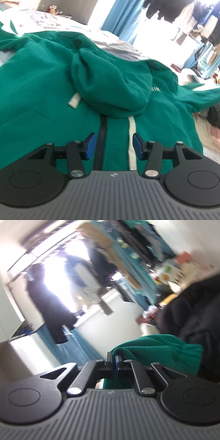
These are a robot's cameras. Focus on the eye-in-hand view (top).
Does the green hoodie located at (x=47, y=94) or the spot at (x=110, y=64) sit farther from the camera?
Answer: The spot at (x=110, y=64).
Does the zipper located at (x=100, y=142) or the spot at (x=208, y=111) sit farther from the camera?
Answer: The spot at (x=208, y=111).
Does the hood located at (x=115, y=84) or the bed located at (x=111, y=42) sit farther from the camera?
Answer: The bed.
Does the spot at (x=211, y=50) or the spot at (x=33, y=113) sit farther from the camera?
Answer: The spot at (x=211, y=50).
Does the spot at (x=94, y=118) or the spot at (x=142, y=43) sit farther from the camera?
Answer: The spot at (x=142, y=43).
the camera and the spot at (x=44, y=35) more than 0.2 m apart? Answer yes or no.
Answer: Yes.
